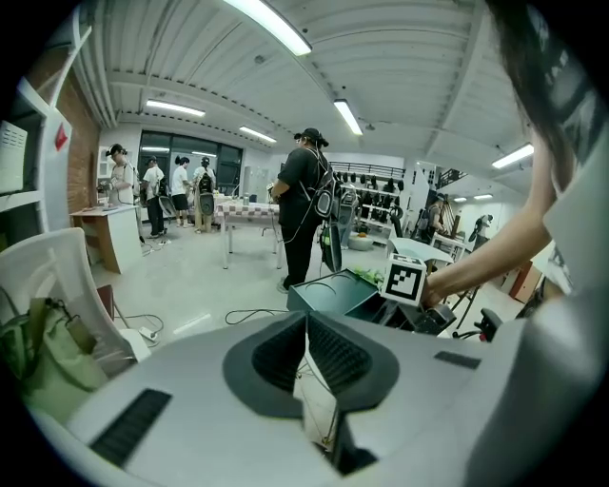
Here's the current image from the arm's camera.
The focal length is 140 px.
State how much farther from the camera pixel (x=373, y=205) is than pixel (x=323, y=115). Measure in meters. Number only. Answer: 1.02
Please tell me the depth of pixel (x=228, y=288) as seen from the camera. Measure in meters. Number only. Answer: 1.32
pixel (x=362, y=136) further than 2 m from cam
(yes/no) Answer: Yes.
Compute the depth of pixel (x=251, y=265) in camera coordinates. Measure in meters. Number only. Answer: 1.80
